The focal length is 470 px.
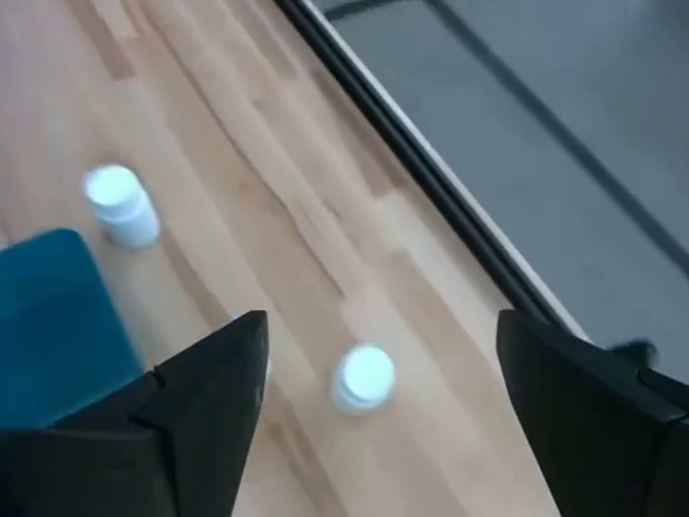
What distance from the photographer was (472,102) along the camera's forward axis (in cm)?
182.4

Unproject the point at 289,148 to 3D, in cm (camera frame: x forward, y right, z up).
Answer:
(46.7, -5.5, 11.0)

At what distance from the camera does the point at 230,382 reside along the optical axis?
3.10 inches

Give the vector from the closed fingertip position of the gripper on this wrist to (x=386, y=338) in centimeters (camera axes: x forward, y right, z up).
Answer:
(29.2, 2.4, -5.0)

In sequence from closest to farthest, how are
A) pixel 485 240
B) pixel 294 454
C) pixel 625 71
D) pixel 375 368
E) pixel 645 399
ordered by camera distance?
pixel 645 399 → pixel 375 368 → pixel 294 454 → pixel 485 240 → pixel 625 71

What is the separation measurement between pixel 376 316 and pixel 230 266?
135mm

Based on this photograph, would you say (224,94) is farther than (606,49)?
No

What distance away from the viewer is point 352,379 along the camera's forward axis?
12.18 inches

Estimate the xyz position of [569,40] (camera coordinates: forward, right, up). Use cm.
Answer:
(204.8, 100.2, 97.0)

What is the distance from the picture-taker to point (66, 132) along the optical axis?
444mm

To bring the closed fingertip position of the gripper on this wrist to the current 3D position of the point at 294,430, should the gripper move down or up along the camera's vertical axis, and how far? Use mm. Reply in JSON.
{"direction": "down", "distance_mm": 115}

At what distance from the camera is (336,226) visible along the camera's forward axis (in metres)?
0.44

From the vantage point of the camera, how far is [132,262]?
399mm

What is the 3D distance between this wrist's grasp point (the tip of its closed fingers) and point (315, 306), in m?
0.30

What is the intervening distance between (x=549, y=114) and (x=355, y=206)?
1.70m

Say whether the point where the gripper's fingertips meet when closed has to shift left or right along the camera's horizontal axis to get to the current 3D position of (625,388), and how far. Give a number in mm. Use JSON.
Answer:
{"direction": "right", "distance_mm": 30}

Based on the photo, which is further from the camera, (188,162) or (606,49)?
(606,49)

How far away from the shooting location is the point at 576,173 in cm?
174.2

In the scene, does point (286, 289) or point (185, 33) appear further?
point (185, 33)

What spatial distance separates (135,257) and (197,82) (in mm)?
205

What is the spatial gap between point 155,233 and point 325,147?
0.18 metres

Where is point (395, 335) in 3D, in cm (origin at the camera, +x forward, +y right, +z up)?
(40.2, 4.4, -6.6)

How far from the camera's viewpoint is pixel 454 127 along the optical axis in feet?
5.79

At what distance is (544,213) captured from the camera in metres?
1.65

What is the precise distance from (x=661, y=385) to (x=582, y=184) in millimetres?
1877

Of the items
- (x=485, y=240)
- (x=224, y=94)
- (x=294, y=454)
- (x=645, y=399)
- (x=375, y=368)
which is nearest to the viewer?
(x=645, y=399)

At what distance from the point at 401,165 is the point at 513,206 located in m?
1.30
